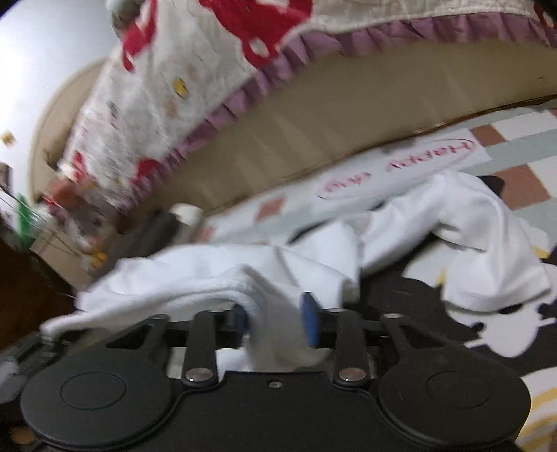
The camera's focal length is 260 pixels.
The range from the camera to point x=80, y=157 is 0.75 meters.
The range from the camera to point x=255, y=189 is 0.62 meters.
The range from the camera to point x=211, y=91 is 0.44 meters.
The range from the camera to point x=59, y=162 is 0.89 meters.
The range from the camera to point x=433, y=286 is 0.20 meters.
The range from the camera to point x=406, y=255 is 0.24 meters.
Point x=313, y=326 lies at roughly 0.09 meters from the camera.
The estimated distance from point x=211, y=91 to point x=406, y=255 is 0.45 meters.
